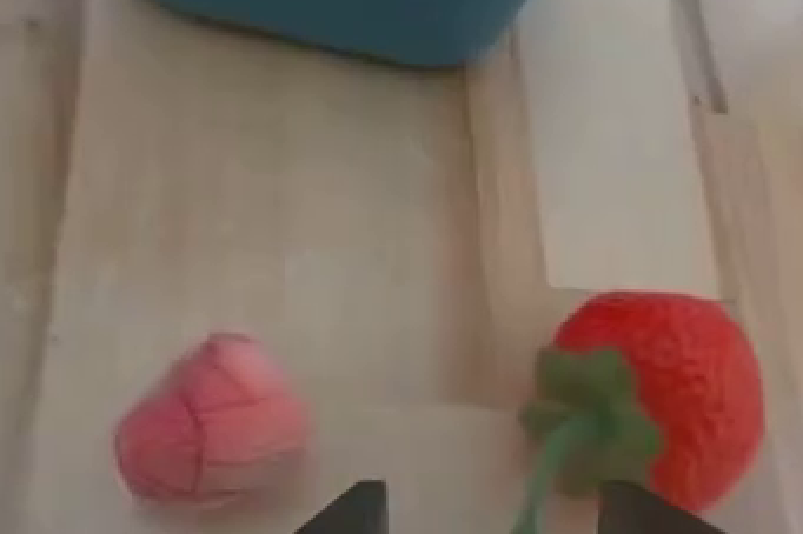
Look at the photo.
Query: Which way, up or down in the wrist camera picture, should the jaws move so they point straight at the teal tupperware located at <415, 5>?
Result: up
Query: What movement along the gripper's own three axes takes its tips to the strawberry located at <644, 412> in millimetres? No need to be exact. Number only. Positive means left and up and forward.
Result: [-23, 7, 16]
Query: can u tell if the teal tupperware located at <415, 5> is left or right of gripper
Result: left
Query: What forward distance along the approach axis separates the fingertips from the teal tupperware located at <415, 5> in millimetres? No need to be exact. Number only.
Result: 59
